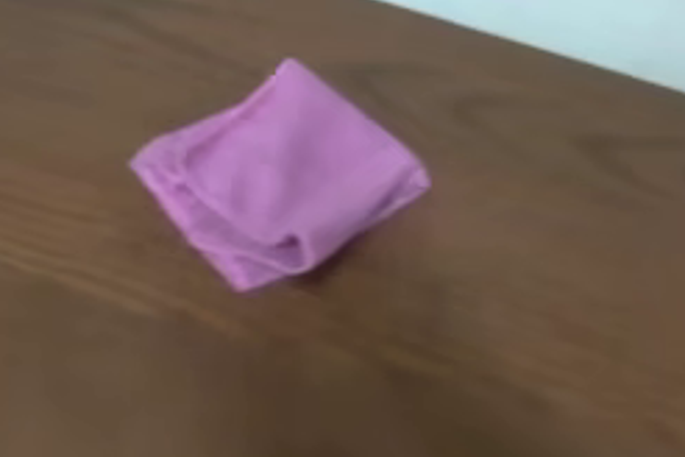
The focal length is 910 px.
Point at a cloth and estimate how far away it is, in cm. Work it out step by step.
Position in the image: (282, 174)
Endpoints: (185, 236), (365, 114)
Apparent size = √((365 - 185)² + (236 - 114)²) = 217 px
Real size ≈ 14.6 cm
Distance = focal length × real size / apparent size = 910 × 14.6 / 217 = 61.2 cm
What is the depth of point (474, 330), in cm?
58.3
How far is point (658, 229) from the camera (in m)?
0.69
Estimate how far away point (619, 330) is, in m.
0.62
